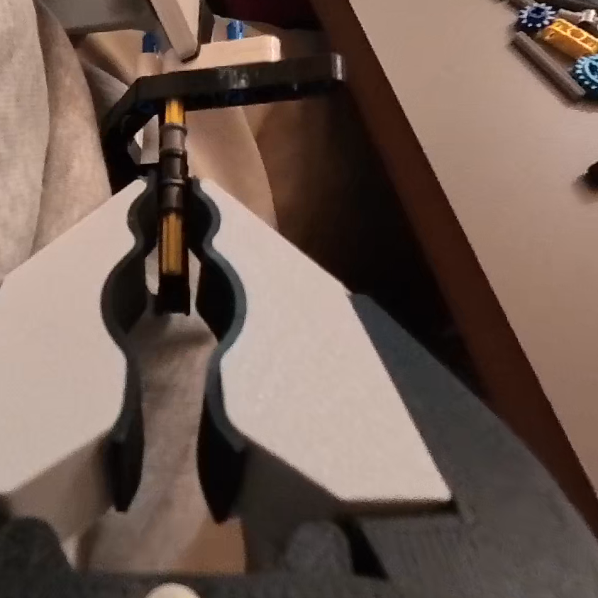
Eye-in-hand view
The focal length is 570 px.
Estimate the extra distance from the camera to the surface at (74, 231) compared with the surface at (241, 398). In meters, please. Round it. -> 0.02 m
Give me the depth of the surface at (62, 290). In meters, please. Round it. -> 0.09 m
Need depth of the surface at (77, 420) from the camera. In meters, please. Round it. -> 0.07 m
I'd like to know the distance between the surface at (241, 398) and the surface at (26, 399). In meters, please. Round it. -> 0.03 m
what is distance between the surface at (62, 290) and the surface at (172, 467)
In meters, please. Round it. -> 0.09 m
